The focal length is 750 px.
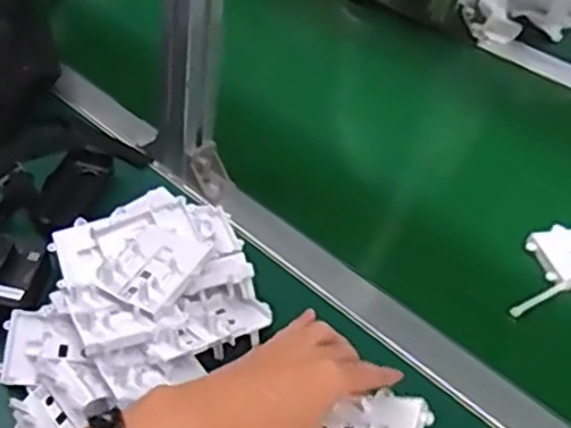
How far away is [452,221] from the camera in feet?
3.861

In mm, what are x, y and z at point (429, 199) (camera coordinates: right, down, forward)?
(193, -19, 1178)

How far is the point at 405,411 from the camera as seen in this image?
1.754 feet

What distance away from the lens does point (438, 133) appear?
115.0 centimetres

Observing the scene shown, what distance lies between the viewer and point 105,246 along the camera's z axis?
2.060 feet

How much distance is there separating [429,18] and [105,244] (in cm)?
57.8

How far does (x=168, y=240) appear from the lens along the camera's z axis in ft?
1.991

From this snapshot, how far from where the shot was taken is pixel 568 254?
740 mm

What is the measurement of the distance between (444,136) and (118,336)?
72.1cm

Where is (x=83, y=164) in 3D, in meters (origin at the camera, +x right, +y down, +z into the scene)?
(-0.208, -0.051, 0.747)

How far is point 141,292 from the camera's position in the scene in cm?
55.3

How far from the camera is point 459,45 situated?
3.629 feet

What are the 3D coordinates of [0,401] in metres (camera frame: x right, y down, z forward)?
(-0.223, 0.148, 0.551)

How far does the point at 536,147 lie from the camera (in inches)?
44.40
